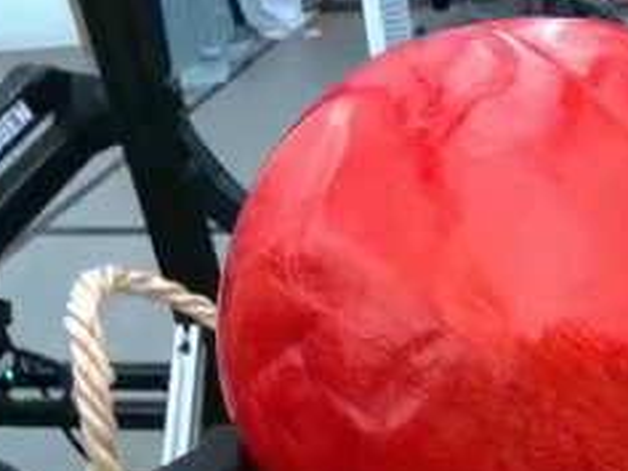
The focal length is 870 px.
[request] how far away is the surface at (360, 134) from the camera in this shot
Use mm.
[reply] 92 mm.
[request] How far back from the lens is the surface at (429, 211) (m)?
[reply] 0.084 m.
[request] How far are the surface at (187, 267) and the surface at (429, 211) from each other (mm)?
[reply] 589 mm.
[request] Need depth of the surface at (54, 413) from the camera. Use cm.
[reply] 79.0 cm.
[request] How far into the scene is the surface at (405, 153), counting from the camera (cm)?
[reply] 8.9 cm.
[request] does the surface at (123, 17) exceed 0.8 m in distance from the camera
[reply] No.
